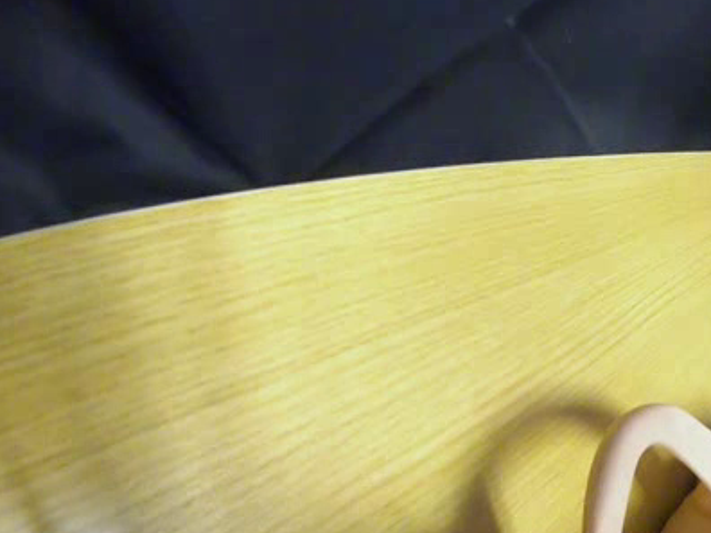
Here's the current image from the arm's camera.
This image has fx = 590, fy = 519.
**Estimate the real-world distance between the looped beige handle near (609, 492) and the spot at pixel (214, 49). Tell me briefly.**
They're about 51.2 cm apart.

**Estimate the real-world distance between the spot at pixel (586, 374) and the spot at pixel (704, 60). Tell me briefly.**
They're about 37.2 cm apart.

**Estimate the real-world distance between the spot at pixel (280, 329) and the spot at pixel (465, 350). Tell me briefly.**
They're about 5.4 cm apart.

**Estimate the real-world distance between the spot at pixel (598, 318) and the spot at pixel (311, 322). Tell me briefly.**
They're about 11.7 cm apart.

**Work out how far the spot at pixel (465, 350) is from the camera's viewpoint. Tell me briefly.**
Maybe 15.2 cm.

